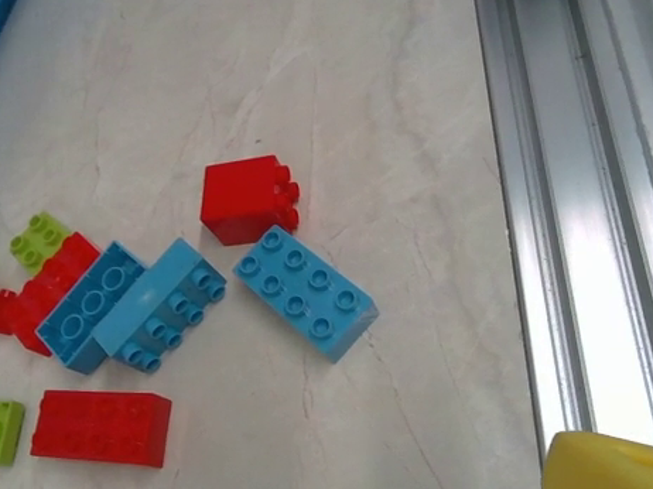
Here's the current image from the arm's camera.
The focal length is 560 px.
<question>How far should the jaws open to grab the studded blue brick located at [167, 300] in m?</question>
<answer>Around 0.034 m, I'd say.</answer>
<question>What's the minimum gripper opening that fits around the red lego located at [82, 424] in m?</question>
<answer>The red lego located at [82, 424]: about 0.031 m.</answer>
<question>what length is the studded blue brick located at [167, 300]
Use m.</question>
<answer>I'd put the studded blue brick located at [167, 300] at 0.062 m.</answer>
